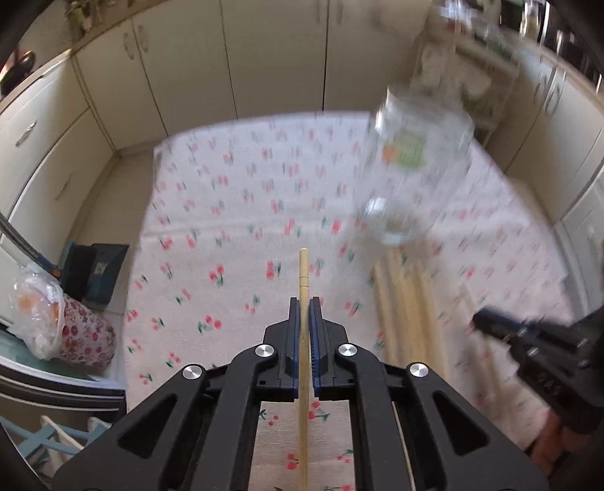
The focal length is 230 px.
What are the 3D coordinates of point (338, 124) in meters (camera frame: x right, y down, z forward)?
(0.056, -0.178, 0.307)

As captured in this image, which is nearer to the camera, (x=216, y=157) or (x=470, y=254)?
(x=470, y=254)

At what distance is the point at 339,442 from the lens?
119mm

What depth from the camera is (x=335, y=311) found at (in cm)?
17.4

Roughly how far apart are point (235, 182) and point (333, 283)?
0.150 m

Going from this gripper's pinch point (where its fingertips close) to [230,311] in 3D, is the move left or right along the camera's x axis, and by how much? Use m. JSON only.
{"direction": "left", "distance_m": 0.054}

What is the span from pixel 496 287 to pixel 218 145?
14.80 inches

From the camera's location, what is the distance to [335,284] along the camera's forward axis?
0.186 metres

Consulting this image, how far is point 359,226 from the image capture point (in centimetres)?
21.6

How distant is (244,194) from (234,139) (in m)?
0.109

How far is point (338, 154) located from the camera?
0.889 ft

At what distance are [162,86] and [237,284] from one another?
1.018 meters

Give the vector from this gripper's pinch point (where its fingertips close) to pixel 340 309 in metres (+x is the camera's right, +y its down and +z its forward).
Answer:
(0.031, 0.015, 0.044)

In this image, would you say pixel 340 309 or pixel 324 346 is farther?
pixel 340 309

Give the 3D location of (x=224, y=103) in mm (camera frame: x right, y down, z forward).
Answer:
(-325, -607, 821)

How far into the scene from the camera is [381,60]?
0.641 meters

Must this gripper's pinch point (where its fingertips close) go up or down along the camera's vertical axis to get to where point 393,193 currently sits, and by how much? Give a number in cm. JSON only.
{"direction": "up", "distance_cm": 7.3}

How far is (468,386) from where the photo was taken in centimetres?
13.2

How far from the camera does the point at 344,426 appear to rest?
0.126 meters

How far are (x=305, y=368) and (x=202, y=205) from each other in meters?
0.187

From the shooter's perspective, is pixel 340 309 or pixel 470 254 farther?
pixel 470 254

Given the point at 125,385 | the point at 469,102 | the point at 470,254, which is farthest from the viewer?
the point at 469,102

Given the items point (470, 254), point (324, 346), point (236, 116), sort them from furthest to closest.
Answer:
point (236, 116)
point (470, 254)
point (324, 346)

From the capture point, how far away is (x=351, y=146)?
0.922 ft

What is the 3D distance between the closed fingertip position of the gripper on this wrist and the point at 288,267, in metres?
0.065

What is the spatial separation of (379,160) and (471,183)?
210mm

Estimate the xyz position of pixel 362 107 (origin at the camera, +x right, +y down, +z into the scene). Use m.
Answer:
(0.268, -0.593, 0.852)
